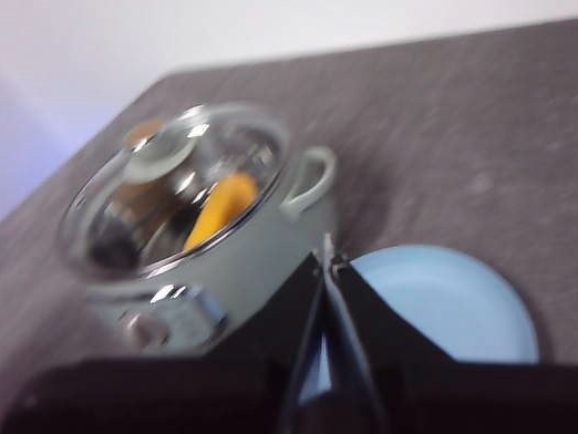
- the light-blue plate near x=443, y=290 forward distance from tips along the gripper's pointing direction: 244 mm
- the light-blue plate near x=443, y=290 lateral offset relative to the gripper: 101 mm right
